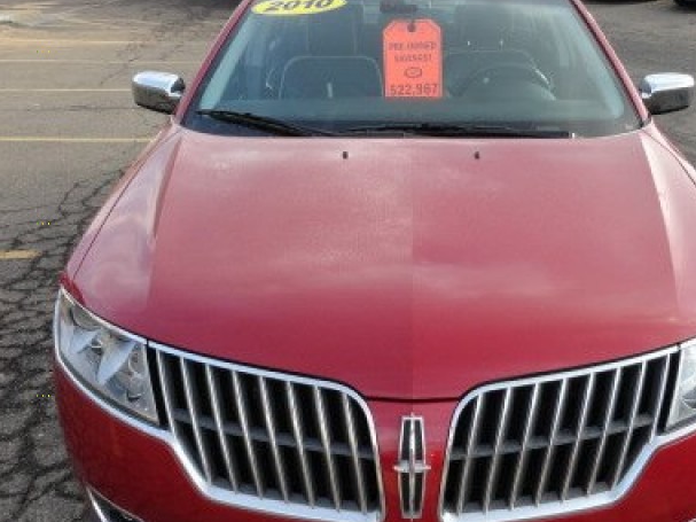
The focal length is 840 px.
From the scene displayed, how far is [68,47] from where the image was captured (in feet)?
44.8

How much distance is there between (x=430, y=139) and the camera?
2.86 metres

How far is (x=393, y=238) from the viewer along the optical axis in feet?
7.36

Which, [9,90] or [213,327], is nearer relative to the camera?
[213,327]

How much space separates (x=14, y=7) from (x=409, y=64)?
19.5 m

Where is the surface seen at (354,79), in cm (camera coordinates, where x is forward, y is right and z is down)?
(323, 3, -69)

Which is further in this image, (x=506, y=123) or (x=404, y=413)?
(x=506, y=123)

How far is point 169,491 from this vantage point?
77.8 inches

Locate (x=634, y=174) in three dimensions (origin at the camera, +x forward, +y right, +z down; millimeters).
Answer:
(2585, 895, -269)

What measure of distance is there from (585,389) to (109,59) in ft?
38.0

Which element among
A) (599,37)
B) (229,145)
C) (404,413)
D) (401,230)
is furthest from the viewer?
(599,37)

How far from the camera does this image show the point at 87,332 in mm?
2200

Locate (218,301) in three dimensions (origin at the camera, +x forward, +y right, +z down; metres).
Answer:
(2.05, -0.31, 0.10)

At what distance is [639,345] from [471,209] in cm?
67

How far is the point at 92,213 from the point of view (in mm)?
5514

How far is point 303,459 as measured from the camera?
1.87m

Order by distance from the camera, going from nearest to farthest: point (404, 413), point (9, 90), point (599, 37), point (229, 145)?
point (404, 413) → point (229, 145) → point (599, 37) → point (9, 90)

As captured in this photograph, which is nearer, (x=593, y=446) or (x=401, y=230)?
(x=593, y=446)

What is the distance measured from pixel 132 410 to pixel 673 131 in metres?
6.33

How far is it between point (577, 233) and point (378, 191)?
0.60 metres

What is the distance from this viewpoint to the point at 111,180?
6.25 m

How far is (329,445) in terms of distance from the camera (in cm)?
186

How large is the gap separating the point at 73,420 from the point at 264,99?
1.50 metres
